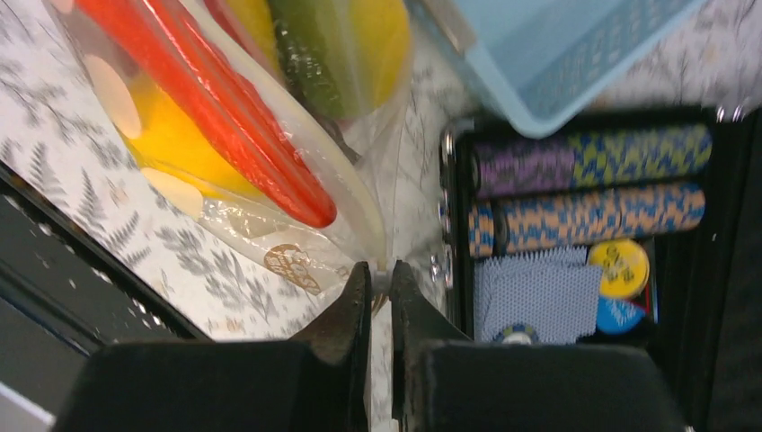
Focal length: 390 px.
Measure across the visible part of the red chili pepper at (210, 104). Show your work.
True span ≈ 2.1 cm
Opposite edges: (194, 121), (240, 76)
Span in pixels = √((240 − 194)² + (121 − 76)²) = 64 px
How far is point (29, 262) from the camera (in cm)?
27.9
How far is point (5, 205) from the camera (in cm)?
26.8
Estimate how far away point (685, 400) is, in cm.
34.5
